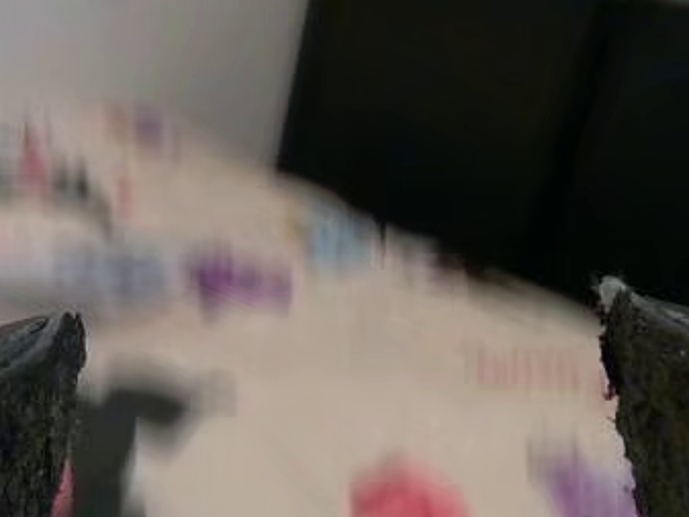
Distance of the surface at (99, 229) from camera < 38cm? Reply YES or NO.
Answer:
NO.
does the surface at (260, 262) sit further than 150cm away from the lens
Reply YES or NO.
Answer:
NO.
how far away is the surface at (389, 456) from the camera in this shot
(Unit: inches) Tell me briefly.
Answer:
The distance from the camera to the surface at (389, 456) is 21.4in.
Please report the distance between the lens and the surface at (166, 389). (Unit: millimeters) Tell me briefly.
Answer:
Looking through the camera, the surface at (166, 389) is about 552mm away.
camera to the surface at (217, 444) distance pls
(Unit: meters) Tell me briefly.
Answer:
The surface at (217, 444) sits 0.511m from the camera.
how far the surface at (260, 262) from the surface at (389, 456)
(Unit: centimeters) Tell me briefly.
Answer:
The real-world distance between the surface at (260, 262) and the surface at (389, 456) is approximately 30.8cm.
